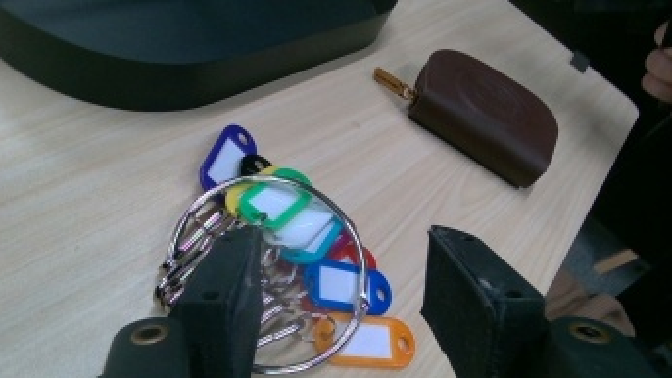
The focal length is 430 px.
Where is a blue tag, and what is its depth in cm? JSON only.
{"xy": [236, 145], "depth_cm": 21.0}
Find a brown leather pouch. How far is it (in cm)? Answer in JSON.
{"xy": [473, 106], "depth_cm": 28.0}
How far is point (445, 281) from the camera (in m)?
0.090
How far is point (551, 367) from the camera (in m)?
0.065
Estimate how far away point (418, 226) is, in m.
0.238
